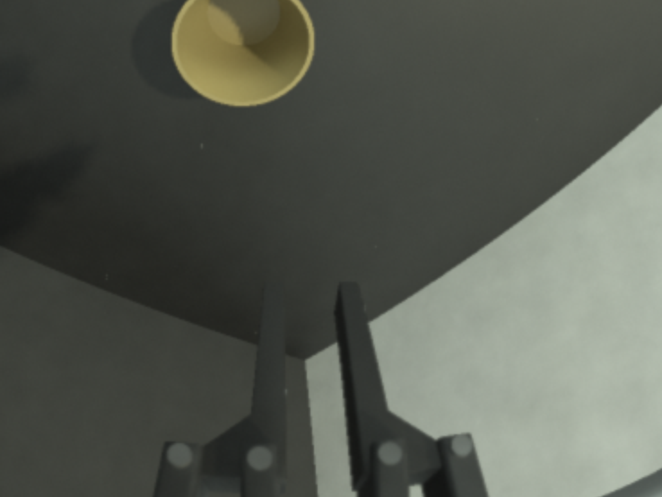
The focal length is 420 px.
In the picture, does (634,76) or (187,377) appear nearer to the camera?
(634,76)

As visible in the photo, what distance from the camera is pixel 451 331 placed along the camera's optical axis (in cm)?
55.0

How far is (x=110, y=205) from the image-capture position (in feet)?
1.342

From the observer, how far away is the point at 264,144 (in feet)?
1.272

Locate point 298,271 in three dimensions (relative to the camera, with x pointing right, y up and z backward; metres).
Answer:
(-0.042, -0.030, -0.542)

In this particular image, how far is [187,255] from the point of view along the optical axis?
488 millimetres

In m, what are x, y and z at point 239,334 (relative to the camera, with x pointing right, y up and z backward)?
(-0.144, -0.138, -0.643)

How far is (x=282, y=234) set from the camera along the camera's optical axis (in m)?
0.485

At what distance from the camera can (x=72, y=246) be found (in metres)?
0.445

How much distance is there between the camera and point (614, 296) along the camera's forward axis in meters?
0.398

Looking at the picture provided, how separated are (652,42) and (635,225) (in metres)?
0.212

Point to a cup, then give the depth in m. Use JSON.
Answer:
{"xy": [243, 40], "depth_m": 0.302}

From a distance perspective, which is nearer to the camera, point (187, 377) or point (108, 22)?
point (108, 22)

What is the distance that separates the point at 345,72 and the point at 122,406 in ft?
1.488

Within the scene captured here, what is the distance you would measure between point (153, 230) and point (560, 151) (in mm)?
495

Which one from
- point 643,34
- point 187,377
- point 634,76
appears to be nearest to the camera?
point 643,34

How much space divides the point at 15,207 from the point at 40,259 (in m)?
0.095

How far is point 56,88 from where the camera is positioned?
296 millimetres
